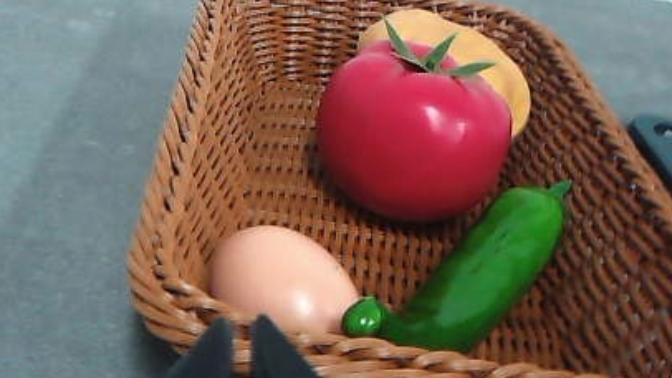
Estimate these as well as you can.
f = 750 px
Which one, the tomato @ (412,133) or the egg @ (280,276), is not the leftmost of the two?
The tomato
Cropping steadily from the left border, which object starts losing pixels first: the cucumber @ (479,272) or the egg @ (280,276)?
The egg
Which is safer from a crop that removes the top part of the photo, the egg @ (280,276) or the tomato @ (412,133)?
The egg
